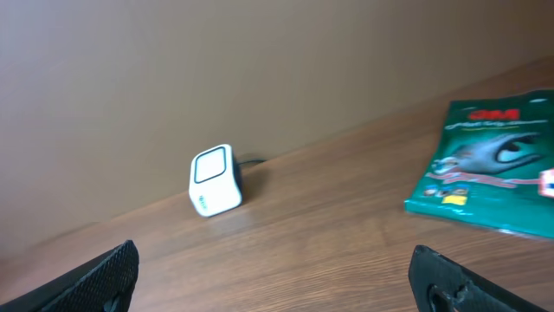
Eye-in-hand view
Measured left/right from the fingertips, the green glove pack at (486, 186) sits 0.24 m right.
The green glove pack at (486, 186) appears at a camera distance of 0.31 m.
